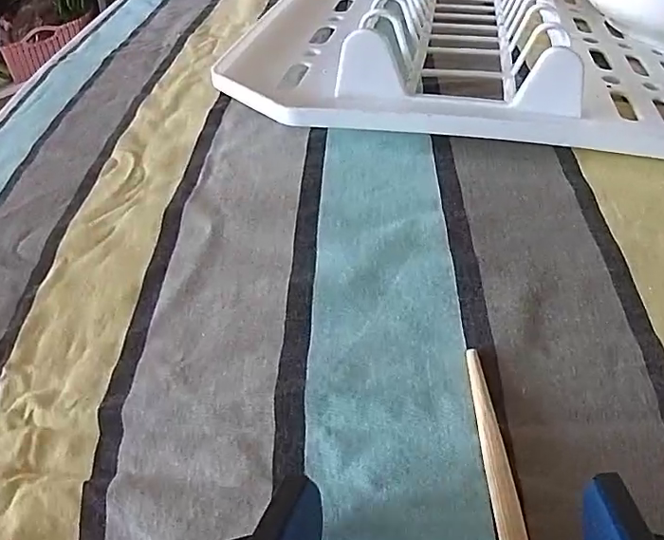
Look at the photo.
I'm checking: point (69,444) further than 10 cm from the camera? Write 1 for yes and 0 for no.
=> 1
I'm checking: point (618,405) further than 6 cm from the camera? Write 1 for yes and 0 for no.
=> 1
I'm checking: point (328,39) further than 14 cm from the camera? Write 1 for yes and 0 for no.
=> 1
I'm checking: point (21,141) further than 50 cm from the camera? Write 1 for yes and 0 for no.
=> 0
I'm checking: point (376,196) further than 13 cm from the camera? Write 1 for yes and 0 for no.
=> 1
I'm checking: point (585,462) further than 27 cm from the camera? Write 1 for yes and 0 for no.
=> 0
